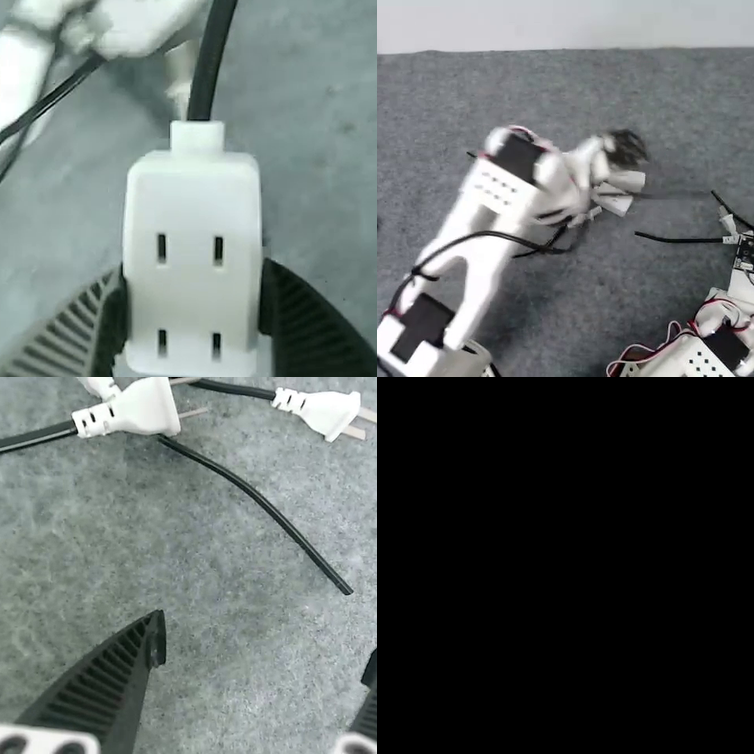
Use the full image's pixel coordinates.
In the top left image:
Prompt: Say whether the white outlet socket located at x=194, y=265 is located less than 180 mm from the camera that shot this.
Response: Yes.

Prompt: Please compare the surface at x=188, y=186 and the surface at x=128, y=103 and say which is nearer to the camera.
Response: The surface at x=188, y=186.

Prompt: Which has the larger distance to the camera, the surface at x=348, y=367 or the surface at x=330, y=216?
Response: The surface at x=330, y=216.

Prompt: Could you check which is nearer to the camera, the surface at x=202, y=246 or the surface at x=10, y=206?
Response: The surface at x=202, y=246.

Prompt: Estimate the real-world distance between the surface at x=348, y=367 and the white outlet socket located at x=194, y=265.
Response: 42 mm.

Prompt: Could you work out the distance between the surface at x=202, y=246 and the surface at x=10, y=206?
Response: 185 mm.

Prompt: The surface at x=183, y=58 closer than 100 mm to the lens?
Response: No.

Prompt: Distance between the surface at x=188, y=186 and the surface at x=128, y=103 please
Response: 144 mm.

